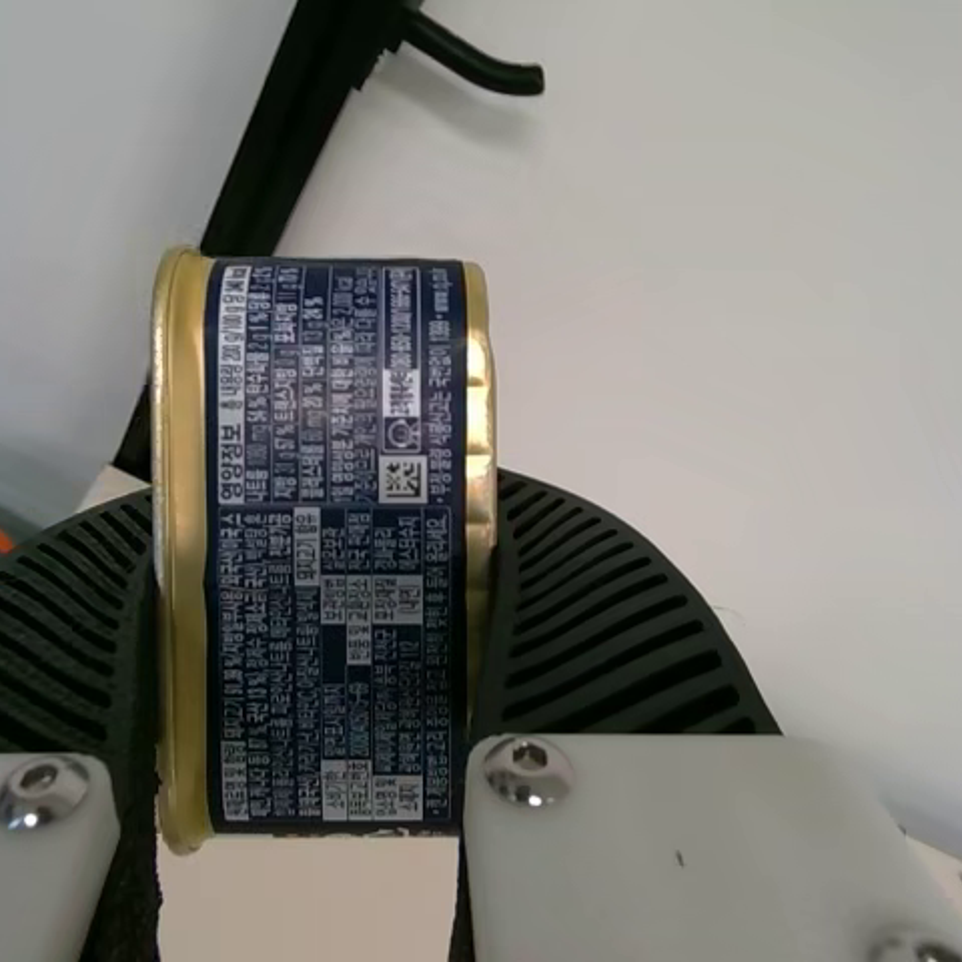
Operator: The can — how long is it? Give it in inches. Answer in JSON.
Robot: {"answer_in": 3.1}
